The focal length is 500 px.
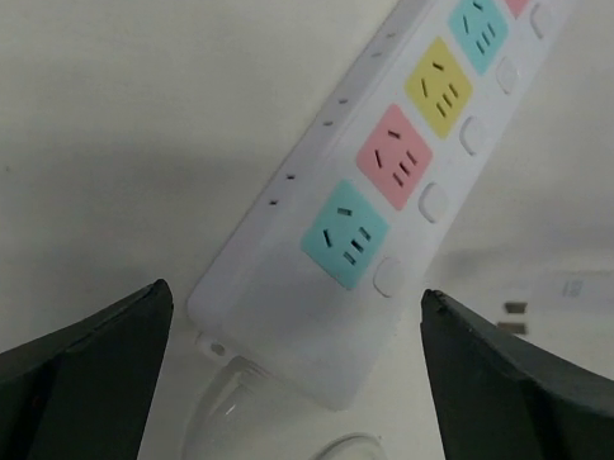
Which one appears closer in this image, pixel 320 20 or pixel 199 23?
pixel 199 23

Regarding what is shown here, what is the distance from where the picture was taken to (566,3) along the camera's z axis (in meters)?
0.275

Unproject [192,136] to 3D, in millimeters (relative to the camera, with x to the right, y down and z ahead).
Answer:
(-45, -36, 195)

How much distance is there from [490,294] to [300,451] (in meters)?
0.152

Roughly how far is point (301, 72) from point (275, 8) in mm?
28

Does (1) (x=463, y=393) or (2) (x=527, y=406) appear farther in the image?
(1) (x=463, y=393)

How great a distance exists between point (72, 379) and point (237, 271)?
3.65 inches

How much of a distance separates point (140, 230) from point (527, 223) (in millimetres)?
246

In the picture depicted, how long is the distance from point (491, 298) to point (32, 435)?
0.277 metres

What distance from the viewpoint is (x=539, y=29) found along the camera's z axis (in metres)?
0.263

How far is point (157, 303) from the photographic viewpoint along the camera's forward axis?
0.455 feet

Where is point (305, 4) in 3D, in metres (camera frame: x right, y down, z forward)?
(-0.001, -0.099, 0.218)

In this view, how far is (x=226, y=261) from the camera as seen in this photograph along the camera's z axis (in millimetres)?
190

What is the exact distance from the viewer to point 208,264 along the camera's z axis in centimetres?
20.2

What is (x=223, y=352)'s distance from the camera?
20.8 centimetres

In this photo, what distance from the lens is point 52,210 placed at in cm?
17.0

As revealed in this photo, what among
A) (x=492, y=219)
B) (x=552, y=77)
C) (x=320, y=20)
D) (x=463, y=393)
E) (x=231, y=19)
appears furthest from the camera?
(x=552, y=77)

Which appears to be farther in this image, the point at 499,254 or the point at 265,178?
the point at 499,254

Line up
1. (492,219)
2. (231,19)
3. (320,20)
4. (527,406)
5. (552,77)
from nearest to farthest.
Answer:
(527,406)
(231,19)
(320,20)
(492,219)
(552,77)

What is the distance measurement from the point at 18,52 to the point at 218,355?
13.2 cm

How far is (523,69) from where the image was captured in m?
0.258

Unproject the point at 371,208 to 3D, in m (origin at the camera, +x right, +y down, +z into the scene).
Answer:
(0.027, -0.009, 0.208)

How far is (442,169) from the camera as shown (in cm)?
23.0
